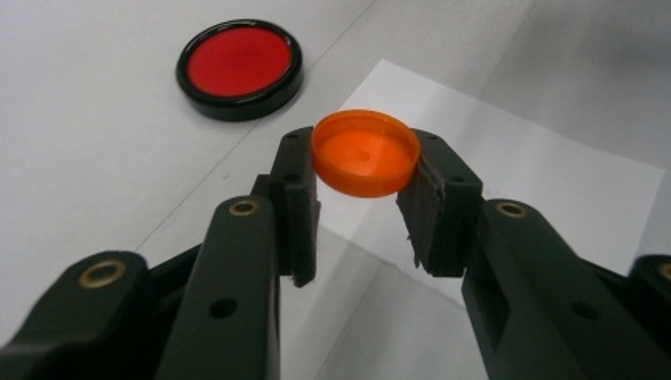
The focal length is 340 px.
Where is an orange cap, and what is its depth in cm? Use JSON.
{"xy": [364, 151], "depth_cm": 7.7}
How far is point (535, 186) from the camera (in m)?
0.158
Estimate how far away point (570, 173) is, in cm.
16.1
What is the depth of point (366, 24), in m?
0.219
